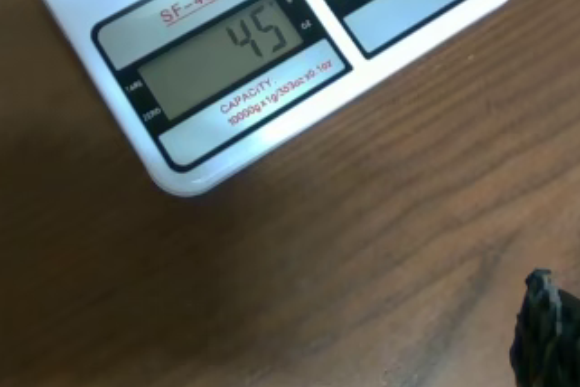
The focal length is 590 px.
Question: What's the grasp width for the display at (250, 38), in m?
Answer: 0.02 meters.

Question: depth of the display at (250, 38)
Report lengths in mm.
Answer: 191 millimeters.

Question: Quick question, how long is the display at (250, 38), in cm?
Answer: 5 centimeters.

